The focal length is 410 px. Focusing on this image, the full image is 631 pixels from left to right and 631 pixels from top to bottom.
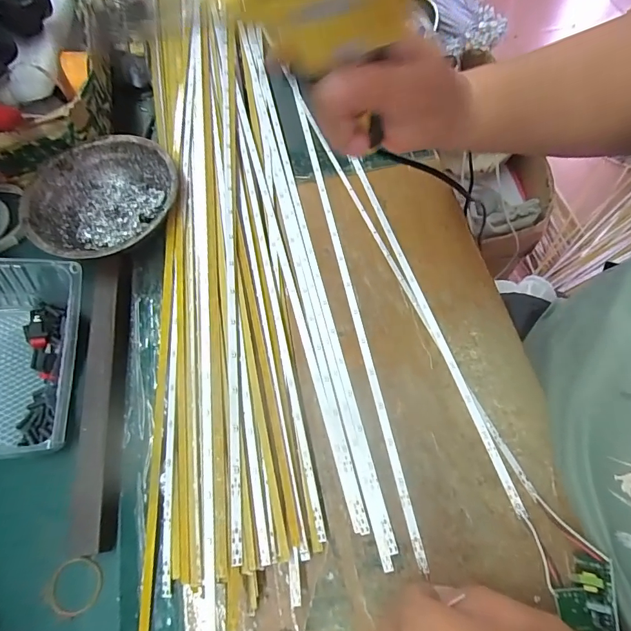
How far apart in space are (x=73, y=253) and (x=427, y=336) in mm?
279

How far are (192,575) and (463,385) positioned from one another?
21.1cm

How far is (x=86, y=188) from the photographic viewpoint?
1.239 feet

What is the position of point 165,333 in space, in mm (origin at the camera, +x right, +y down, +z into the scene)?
(-114, 14, 311)

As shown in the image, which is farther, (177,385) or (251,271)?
(251,271)

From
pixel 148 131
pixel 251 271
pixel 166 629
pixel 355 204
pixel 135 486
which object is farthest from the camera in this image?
pixel 148 131

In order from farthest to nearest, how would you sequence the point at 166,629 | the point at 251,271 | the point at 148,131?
the point at 148,131 → the point at 251,271 → the point at 166,629

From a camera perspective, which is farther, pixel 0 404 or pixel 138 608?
pixel 0 404

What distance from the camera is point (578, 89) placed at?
0.953ft

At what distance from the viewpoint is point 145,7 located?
43.4 centimetres

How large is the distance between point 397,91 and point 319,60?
0.158 feet

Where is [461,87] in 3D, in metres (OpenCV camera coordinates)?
(0.097, -0.152, 0.272)

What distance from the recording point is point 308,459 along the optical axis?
10.76 inches

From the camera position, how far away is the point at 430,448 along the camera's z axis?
0.277m

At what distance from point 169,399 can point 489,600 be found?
8.94 inches

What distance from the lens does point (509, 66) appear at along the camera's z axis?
0.942ft

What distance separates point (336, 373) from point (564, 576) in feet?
0.600

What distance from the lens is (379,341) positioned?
313mm

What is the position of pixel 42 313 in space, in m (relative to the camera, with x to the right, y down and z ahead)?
(-0.208, -0.001, 0.312)

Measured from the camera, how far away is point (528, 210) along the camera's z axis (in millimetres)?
720

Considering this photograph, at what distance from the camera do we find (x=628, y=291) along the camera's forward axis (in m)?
0.268

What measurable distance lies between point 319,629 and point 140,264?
0.974 ft

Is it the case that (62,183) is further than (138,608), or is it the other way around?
(62,183)
